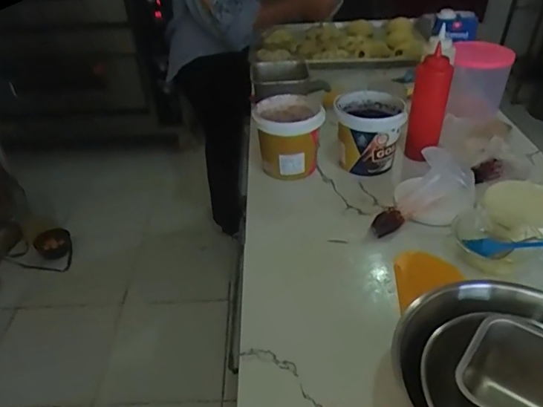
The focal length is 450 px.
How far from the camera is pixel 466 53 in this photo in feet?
3.003

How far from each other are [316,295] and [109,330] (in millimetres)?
1242

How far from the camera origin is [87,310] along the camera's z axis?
1.656 metres

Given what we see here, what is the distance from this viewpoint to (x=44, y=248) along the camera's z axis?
1810 mm

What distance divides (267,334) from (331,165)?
0.366m

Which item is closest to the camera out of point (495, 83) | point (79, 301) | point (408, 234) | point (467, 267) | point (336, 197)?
point (467, 267)

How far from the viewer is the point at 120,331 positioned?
1.703m

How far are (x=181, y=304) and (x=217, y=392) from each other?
40.4cm

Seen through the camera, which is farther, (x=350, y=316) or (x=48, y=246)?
(x=48, y=246)

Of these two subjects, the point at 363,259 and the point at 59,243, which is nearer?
the point at 363,259

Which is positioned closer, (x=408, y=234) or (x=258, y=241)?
(x=408, y=234)

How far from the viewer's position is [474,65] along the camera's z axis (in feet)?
3.024

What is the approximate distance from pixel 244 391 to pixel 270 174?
0.408 meters

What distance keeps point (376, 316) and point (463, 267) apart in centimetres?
14.4

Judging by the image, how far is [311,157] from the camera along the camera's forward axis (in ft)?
2.736

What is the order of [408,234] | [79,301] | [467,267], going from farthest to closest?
[79,301]
[408,234]
[467,267]

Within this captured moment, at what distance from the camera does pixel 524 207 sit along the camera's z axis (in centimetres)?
69.3

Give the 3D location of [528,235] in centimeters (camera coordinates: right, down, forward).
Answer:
(37.5, 4.7, 65.8)

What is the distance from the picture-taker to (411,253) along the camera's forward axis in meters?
0.682

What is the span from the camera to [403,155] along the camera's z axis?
35.07 inches

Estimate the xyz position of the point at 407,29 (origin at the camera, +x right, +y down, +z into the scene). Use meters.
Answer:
(0.431, -0.552, 1.430)

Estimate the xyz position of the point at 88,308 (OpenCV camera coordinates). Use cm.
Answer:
(-66.9, 38.5, 165.3)

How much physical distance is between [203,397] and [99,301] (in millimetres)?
557
